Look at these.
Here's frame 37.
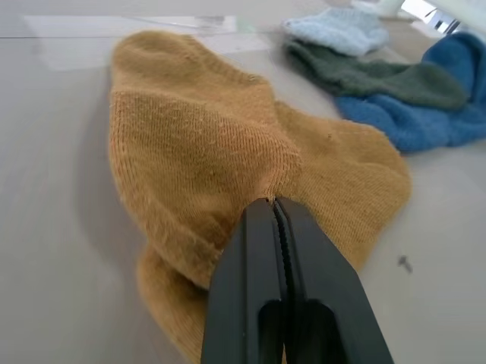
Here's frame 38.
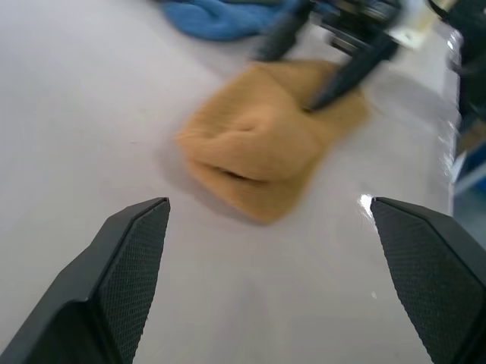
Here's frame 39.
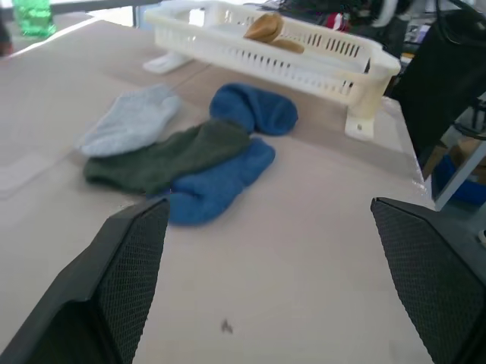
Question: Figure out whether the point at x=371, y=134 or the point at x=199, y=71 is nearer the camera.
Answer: The point at x=371, y=134.

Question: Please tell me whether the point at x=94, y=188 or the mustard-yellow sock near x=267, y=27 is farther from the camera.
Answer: The mustard-yellow sock near x=267, y=27.

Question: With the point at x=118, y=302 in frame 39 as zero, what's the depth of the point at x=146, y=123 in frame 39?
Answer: ~279 mm.

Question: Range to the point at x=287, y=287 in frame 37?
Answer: ~62 mm.

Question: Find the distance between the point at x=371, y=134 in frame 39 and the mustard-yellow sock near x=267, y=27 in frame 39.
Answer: ~227 mm.

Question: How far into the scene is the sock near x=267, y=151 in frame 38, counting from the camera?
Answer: ~148 mm.

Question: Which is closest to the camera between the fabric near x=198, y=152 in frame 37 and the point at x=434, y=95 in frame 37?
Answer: The fabric near x=198, y=152 in frame 37.

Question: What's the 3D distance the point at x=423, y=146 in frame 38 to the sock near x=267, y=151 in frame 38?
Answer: ~175 mm.

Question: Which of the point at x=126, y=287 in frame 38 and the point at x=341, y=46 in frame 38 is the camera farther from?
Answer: The point at x=341, y=46 in frame 38.

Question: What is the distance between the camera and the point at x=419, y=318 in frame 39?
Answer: ~75 mm.

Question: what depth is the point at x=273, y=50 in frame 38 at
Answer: ~224 mm.

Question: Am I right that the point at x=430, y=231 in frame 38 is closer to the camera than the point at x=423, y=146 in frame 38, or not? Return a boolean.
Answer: True

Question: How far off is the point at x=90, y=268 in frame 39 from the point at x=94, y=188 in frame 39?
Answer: ~230 mm.

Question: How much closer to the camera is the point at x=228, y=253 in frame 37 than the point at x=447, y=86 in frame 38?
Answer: 291 mm.

